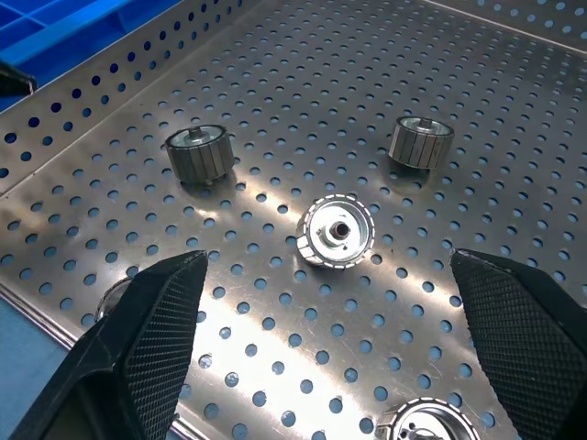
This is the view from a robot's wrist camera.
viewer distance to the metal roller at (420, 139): 8.9 in
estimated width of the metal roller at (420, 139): 1.4 in
